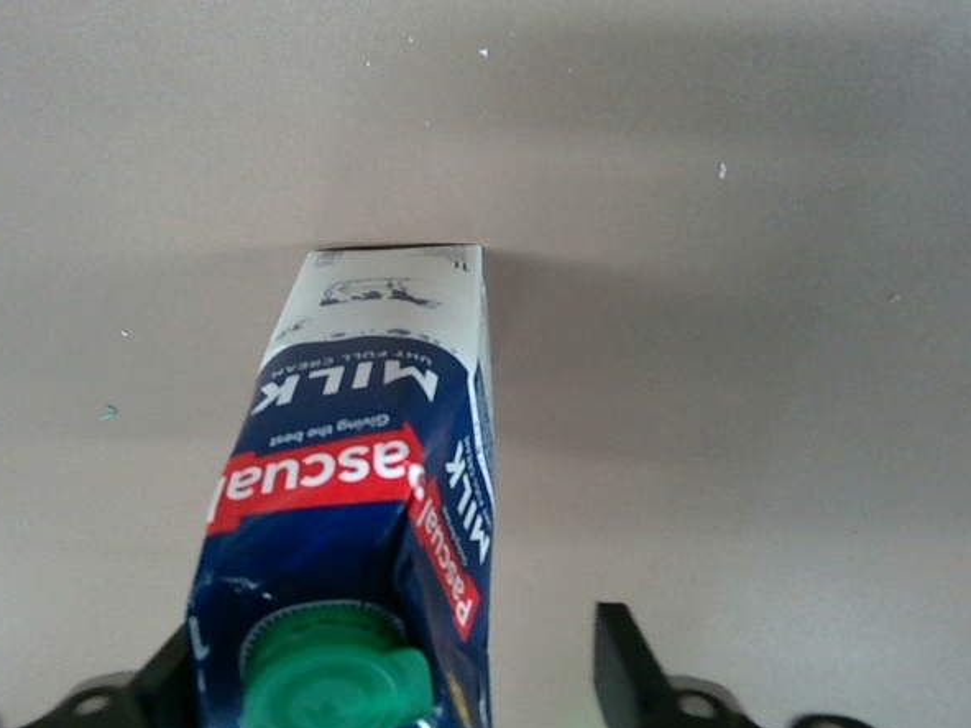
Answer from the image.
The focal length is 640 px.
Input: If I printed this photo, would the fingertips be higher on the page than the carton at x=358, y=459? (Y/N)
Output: N
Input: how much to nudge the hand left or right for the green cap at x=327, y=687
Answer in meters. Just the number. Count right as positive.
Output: -0.012
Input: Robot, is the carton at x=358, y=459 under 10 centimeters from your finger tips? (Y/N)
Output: Y
